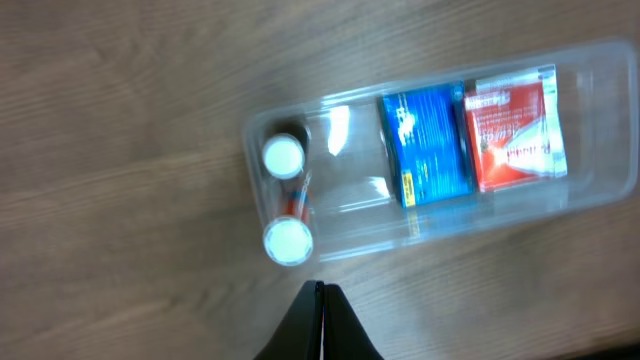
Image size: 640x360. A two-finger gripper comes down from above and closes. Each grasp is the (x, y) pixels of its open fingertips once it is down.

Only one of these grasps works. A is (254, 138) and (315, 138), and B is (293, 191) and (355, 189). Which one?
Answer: A

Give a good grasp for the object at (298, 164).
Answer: [[257, 134], [312, 171]]

